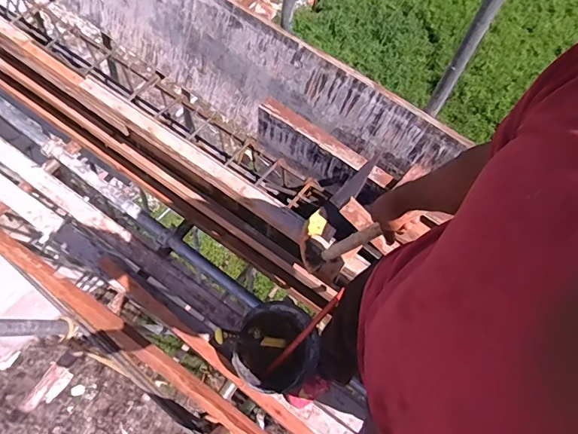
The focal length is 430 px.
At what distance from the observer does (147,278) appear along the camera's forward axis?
1.596 metres

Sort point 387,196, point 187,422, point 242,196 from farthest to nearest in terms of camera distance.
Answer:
point 187,422, point 242,196, point 387,196

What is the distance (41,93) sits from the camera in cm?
176.5

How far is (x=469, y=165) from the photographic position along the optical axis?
54.6 centimetres

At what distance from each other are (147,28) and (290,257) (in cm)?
135.0

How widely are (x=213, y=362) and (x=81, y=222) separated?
2.544 feet

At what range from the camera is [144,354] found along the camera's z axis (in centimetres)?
145.4

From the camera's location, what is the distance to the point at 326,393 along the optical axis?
4.671 ft

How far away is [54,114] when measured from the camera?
189.2 cm

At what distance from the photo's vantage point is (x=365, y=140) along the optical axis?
1.676 m

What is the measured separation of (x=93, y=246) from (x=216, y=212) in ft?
1.699

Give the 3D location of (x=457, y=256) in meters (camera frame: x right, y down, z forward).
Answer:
(0.118, 0.028, 0.299)

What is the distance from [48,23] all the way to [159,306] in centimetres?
153.2

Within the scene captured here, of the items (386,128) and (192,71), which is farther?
(192,71)

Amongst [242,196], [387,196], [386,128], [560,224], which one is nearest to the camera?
[560,224]

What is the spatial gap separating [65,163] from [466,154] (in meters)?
1.689

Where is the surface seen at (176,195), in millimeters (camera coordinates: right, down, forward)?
(-438, -84, 1666)

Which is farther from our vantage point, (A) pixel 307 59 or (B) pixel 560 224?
(A) pixel 307 59

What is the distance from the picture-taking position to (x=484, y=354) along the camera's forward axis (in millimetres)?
261

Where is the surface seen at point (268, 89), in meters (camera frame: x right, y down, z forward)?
(-0.087, -0.538, 1.805)

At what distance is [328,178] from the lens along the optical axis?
58.66 inches

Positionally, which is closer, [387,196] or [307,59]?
[387,196]

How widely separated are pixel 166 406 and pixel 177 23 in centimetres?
157.0
